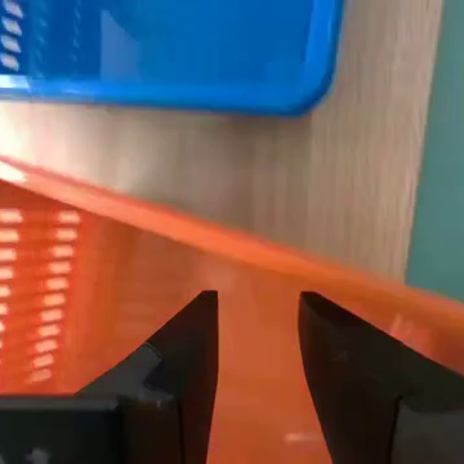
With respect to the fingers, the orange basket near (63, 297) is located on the left.
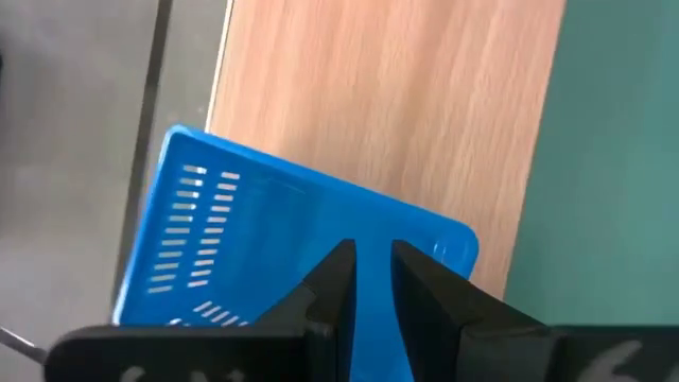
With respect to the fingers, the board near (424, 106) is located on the right.
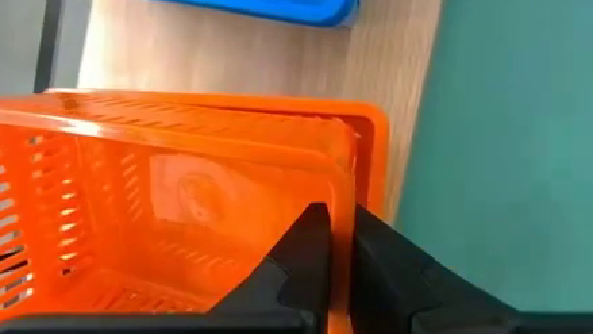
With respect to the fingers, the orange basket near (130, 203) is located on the left.
